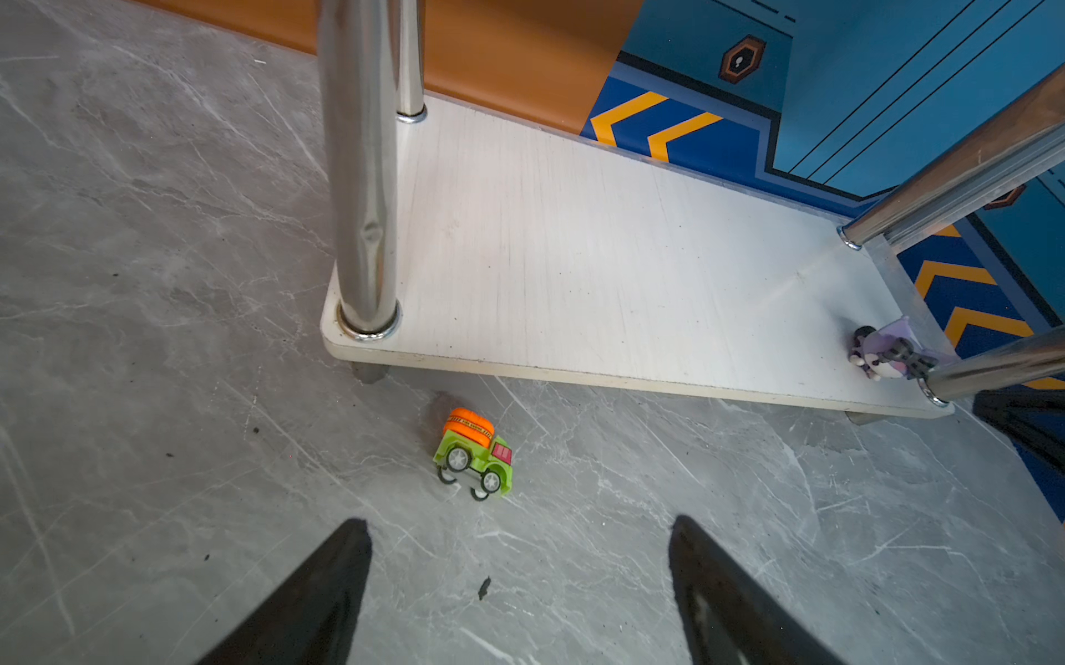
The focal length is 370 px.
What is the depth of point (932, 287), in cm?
59.7
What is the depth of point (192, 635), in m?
0.167
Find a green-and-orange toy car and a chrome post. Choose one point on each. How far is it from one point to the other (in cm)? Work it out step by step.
Green-and-orange toy car: at (475, 453), depth ≈ 21.6 cm
Chrome post: at (356, 75), depth ≈ 8.6 cm
Difference across the image ≈ 12.4 cm
Depth difference = 21.6 − 8.6 = 13.0 cm
Total distance = √(difference across the image² + depth difference²) = √(12.4² + 13.0²) = 18.0 cm
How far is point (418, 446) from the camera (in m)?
0.232
